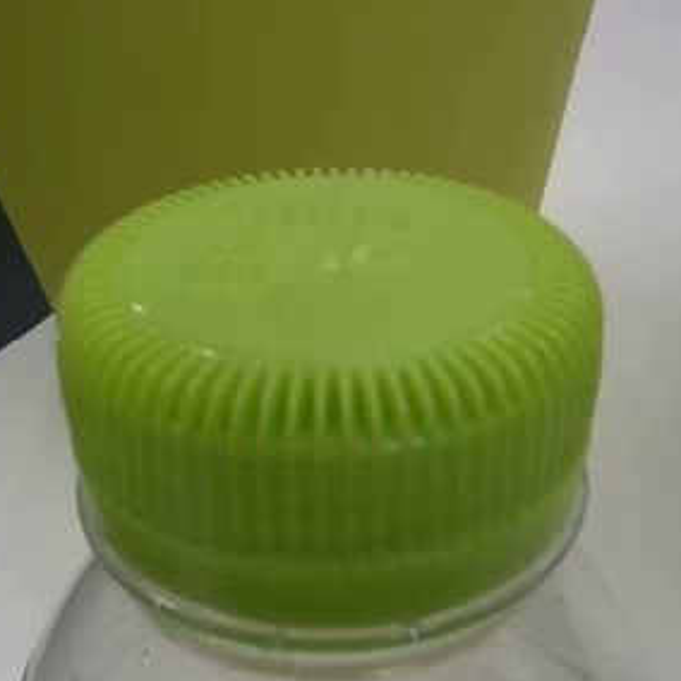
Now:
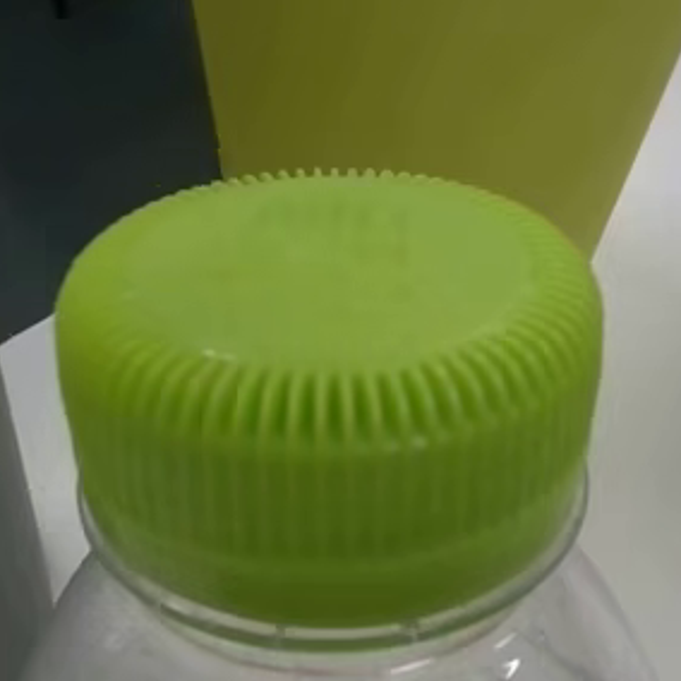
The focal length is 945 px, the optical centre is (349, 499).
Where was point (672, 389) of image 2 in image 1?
[657, 430]
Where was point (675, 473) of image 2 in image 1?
out of view
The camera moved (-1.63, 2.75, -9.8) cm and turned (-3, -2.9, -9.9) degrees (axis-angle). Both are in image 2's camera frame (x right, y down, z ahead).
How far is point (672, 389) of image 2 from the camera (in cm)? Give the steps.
In image 1: (657, 430)
Lens distortion: small
Corrected for the turn = (657, 430) rotated by (3, 2.9, 9.9) degrees = (724, 438)
Disparity in x = 724 - 672 = 52 px
Pixels from centre = 724 - 349 = 375 px
Depth = (focal length * move right - pixels from centre * move ahead) / disparity = (945 * (-1.63) - 375 * (-9.8)) / 52 = (-1540.35 - (-3675)) / 52 = 2134.65 / 52 = 41.1 cm
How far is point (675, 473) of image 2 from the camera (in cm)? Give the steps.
In image 1: out of view, so can't triangulate
Estimated depth ≈ 38.4 cm
